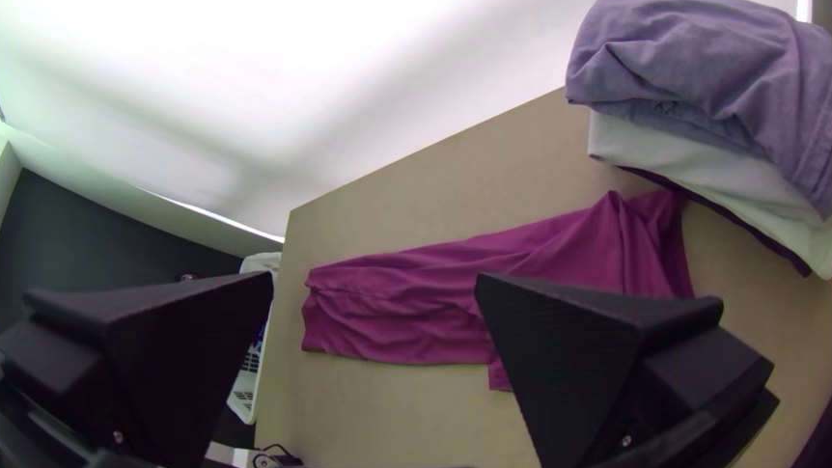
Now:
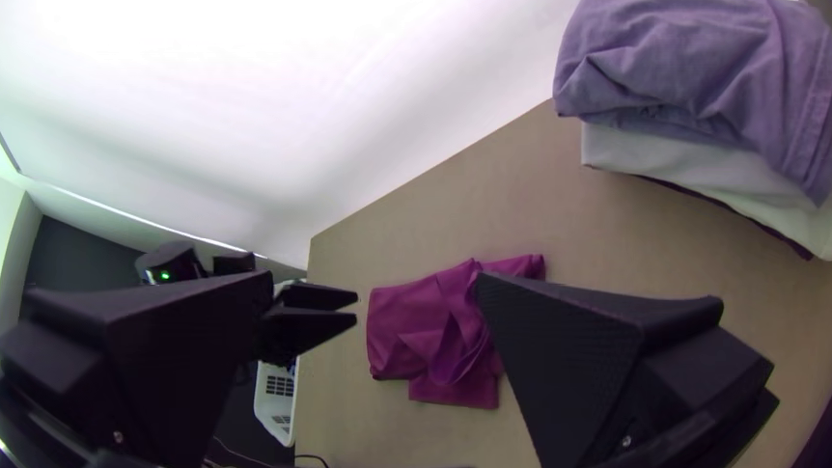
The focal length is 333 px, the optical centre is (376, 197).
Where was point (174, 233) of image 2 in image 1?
[152, 195]
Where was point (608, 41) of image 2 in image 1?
[628, 33]
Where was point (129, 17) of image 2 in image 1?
out of view
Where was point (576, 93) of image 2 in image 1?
[591, 79]
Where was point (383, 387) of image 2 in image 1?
[355, 368]
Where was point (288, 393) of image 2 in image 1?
[252, 368]
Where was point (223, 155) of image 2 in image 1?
[211, 114]
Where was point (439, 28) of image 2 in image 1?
[453, 4]
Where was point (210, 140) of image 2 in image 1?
[201, 97]
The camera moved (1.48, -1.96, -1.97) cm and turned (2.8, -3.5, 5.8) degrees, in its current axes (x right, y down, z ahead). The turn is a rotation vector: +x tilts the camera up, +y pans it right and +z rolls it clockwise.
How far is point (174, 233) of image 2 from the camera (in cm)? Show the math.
In image 1: (152, 195)
Lens distortion: too large to triangulate
Depth ≈ 116.3 cm
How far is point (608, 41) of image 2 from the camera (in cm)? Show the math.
In image 1: (628, 33)
Lens distortion: too large to triangulate
Depth ≈ 21.3 cm
